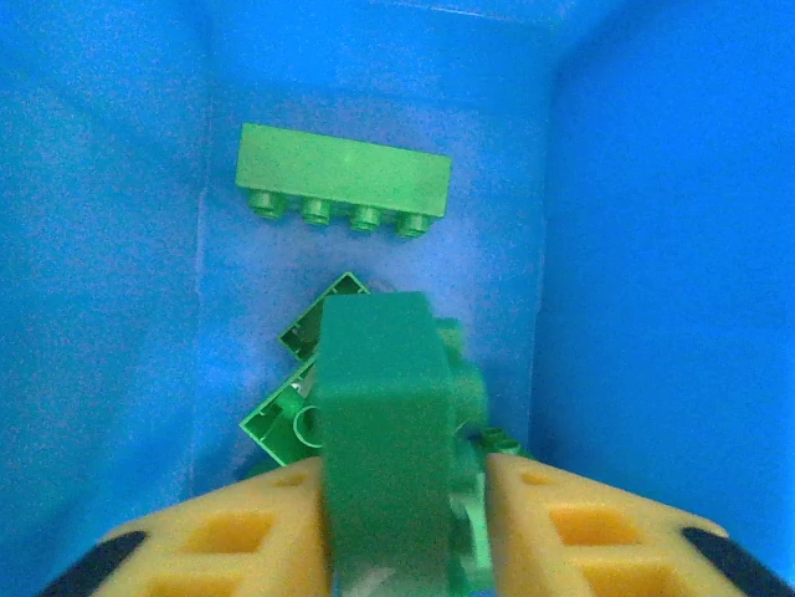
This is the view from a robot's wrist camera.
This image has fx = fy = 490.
Moving the long green brick @ <342, 180> so it sits at the dark green brick @ <379, 423>: farther from the camera, or closer to the camera?
Closer.

Hey, the gripper's getting a bit close to the long green brick @ <342, 180> — which way should it scoot sideways to back off?
Right.

With respect to the picture, does the long green brick @ <342, 180> head down or up to reach the dark green brick @ <379, 423>?
Down.

